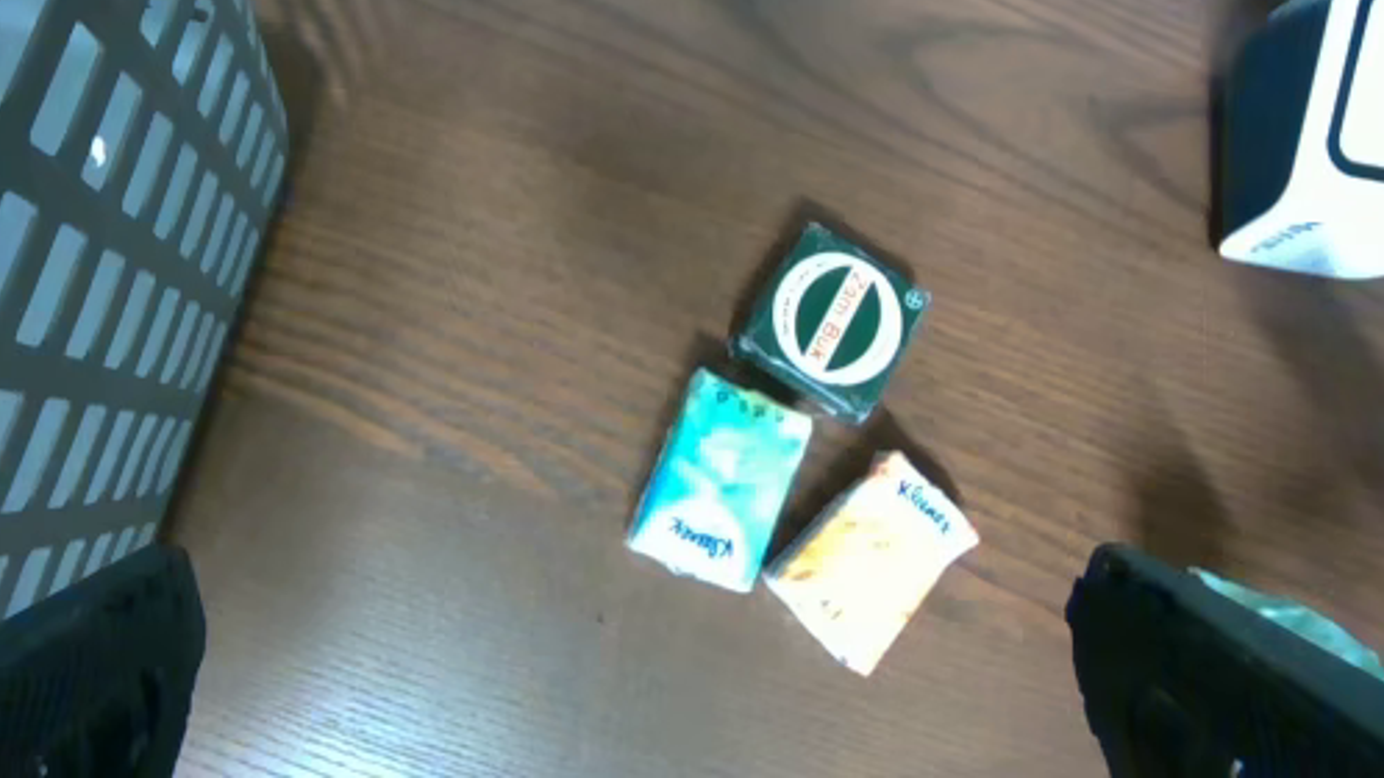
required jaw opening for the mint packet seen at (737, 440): 0.050 meters.
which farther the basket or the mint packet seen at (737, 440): The mint packet.
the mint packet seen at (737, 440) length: 0.076 meters.
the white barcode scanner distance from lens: 0.370 meters.
